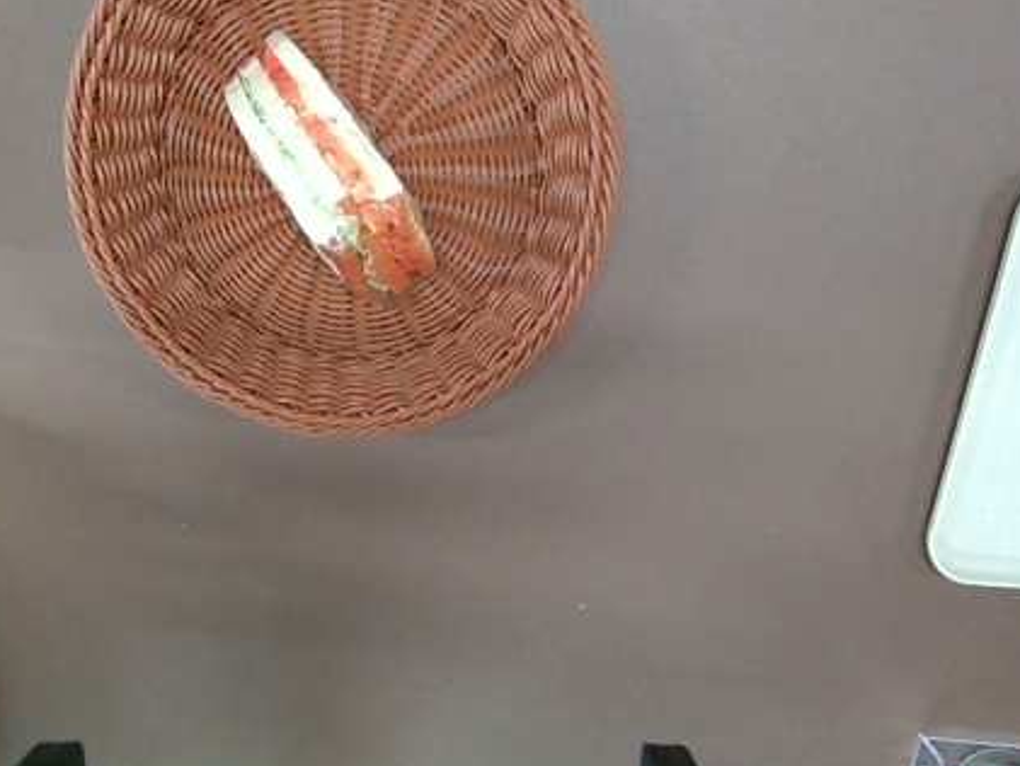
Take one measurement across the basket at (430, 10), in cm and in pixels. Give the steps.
Physical size ~ 29.1 cm
Edge pixels: (66, 149), (619, 149)
Apparent size = 619 - 66 = 553 px
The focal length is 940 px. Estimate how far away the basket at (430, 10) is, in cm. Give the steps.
Depth = focal length * physical size / apparent size = 940 * 29.1 / 553 = 49.5 cm
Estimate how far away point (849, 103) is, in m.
0.522
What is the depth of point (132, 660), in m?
0.674
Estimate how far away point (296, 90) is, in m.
0.475
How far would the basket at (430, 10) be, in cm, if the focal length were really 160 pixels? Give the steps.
Depth = focal length * physical size / apparent size = 160 * 29.1 / 553 = 8.4 cm
